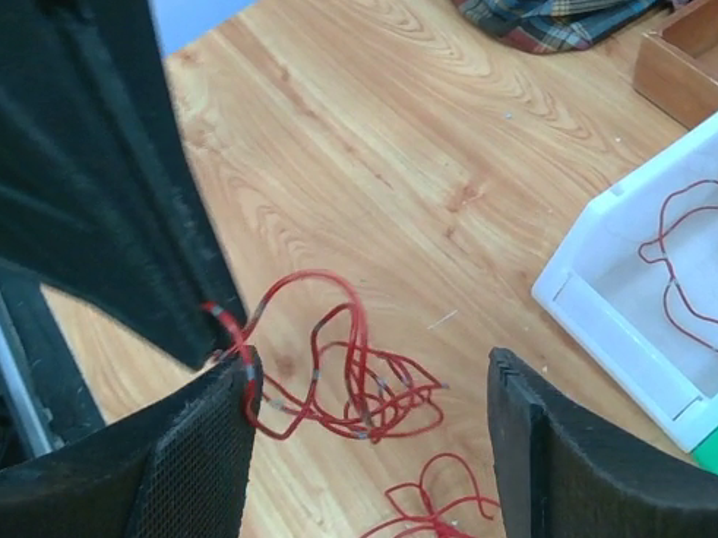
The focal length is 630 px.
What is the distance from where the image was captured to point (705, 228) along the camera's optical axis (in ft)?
1.260

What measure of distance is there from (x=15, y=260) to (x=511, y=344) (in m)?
0.299

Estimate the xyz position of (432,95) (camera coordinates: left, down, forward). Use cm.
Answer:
(-6.0, -13.9, 50.4)

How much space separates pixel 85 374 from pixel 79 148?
1.221ft

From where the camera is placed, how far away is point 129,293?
0.132 metres

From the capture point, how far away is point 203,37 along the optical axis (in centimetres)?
60.9

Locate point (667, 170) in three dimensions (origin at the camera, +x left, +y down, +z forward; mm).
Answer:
(-166, -53, 328)

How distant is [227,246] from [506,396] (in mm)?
379

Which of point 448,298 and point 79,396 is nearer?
point 448,298

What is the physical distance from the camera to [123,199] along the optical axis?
117mm

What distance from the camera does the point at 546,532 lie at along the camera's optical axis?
88 mm

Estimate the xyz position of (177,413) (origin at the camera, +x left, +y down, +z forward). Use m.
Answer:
(0.029, 0.023, 0.102)

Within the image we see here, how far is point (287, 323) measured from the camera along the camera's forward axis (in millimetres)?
425

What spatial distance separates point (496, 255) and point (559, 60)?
0.610ft

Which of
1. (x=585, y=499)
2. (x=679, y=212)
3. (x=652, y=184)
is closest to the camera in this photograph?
(x=585, y=499)

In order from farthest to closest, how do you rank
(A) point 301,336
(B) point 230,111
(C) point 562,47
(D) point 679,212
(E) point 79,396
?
(B) point 230,111, (C) point 562,47, (E) point 79,396, (A) point 301,336, (D) point 679,212

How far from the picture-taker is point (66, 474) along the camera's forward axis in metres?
0.076

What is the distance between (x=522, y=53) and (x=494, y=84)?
0.039 metres

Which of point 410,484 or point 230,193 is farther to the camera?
point 230,193

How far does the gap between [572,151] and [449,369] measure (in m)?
0.186

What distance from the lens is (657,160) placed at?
33.2 cm

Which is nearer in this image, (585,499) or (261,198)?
(585,499)

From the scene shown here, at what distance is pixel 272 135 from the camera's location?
0.520m
